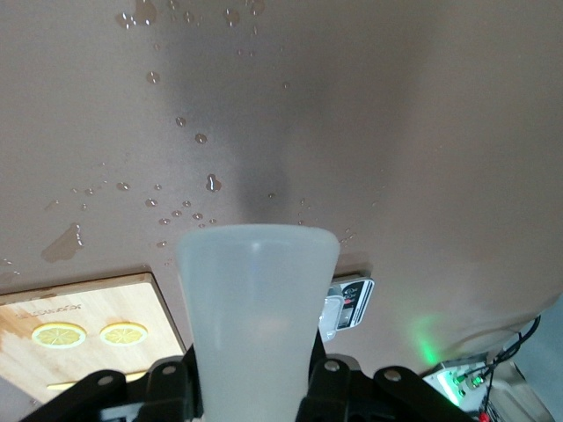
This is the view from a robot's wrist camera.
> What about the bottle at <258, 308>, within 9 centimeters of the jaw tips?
Yes
